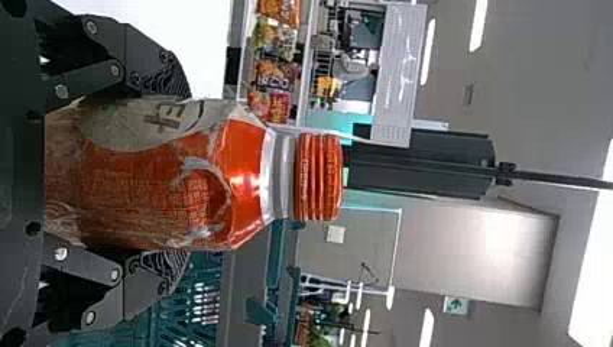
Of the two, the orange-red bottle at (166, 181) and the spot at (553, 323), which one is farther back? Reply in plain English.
It would be the spot at (553, 323).

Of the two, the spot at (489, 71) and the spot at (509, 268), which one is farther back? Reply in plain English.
It would be the spot at (489, 71).

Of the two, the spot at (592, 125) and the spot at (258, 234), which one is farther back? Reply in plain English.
It would be the spot at (592, 125).

